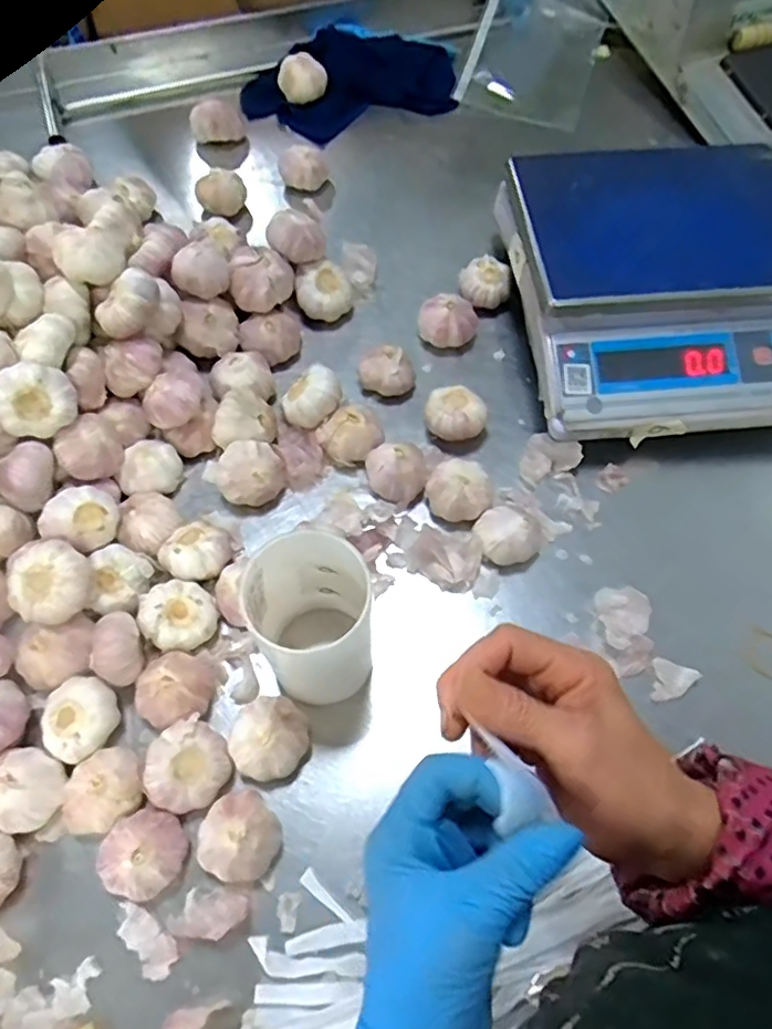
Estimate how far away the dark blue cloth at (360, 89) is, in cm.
88.2
